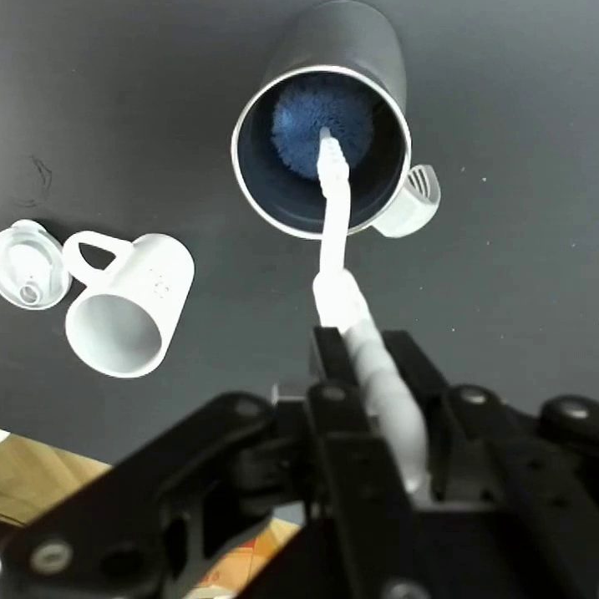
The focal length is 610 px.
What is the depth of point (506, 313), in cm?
57.2
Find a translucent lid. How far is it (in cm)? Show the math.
Pixel: (28, 265)
Edge pixels: (3, 229), (54, 305)
Size in pixels = √((54 − 3)² + (305 − 229)²) = 92 px
True size ≈ 8.8 cm
Distance from the camera = focal length × true size ÷ size in pixels = 610 × 8.8 ÷ 92 = 58.3 cm
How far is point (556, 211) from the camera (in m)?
0.515
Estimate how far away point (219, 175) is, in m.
0.546
